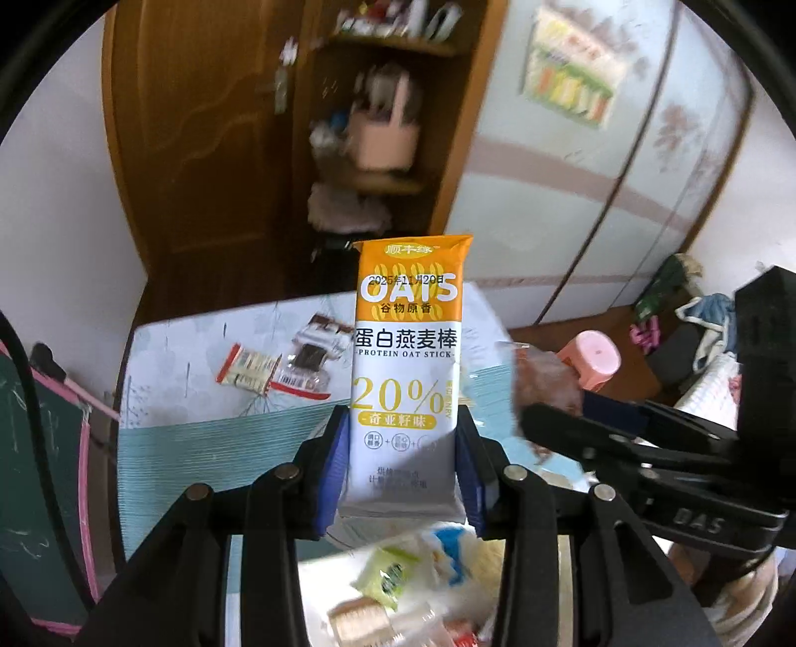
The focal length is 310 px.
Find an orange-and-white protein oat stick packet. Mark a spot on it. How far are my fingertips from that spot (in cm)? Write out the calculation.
Where the fingertips would meet: pixel (395, 416), depth ≈ 13.1 cm
Orange-and-white protein oat stick packet: pixel (407, 335), depth ≈ 11.5 cm
Ahead = object depth - fingertip depth = 11.5 - 13.1 = -1.6 cm
Right of the fingertips ≈ 0.5 cm
Down from the fingertips ≈ -3.5 cm
Straight-line distance = sqrt(ahead^2 + right^2 + down^2) = sqrt((-1.6)^2 + 0.5^2 + (-3.5)^2) = 3.9 cm
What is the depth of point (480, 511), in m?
0.07
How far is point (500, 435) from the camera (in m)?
0.41
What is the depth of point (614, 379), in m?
1.44
